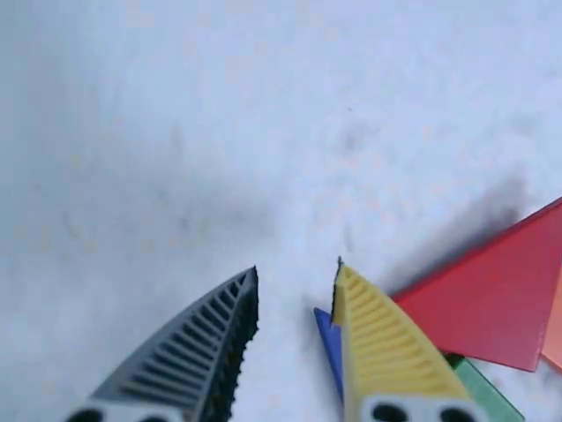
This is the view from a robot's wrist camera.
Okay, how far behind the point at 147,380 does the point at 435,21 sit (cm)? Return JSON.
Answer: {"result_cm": 7.7}
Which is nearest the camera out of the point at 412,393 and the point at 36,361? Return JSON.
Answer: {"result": "point at 412,393"}
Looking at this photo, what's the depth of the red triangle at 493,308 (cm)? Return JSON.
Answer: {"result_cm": 14.4}
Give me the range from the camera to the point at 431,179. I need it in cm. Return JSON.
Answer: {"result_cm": 15.7}
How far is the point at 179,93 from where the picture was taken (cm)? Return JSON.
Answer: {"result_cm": 15.0}
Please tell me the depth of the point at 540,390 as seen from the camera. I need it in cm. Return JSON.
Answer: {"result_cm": 15.8}
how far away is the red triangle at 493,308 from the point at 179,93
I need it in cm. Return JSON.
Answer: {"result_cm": 14.0}
